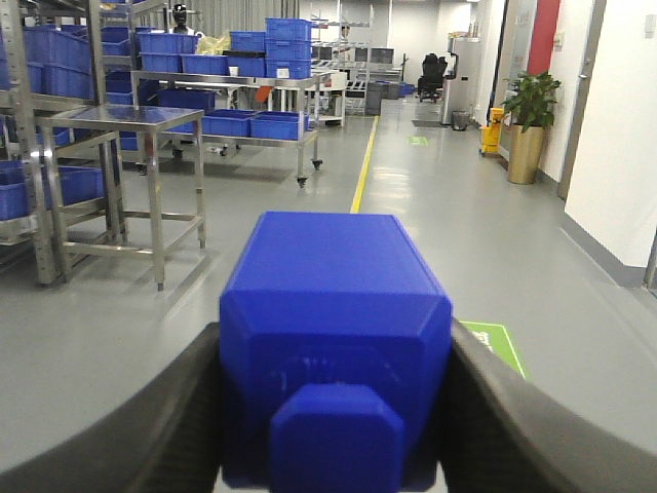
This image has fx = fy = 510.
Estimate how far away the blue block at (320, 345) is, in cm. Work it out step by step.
Actual size ≈ 4.4 cm
Edges: (220, 348), (449, 342)
Apparent size = √((449 - 220)² + (348 - 342)²) = 229 px
Distance from the camera = focal length · actual size / apparent size = 510 · 4.4 / 229 = 9.8 cm
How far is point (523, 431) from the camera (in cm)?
7.3
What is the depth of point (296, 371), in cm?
9.0
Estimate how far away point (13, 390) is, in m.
1.649
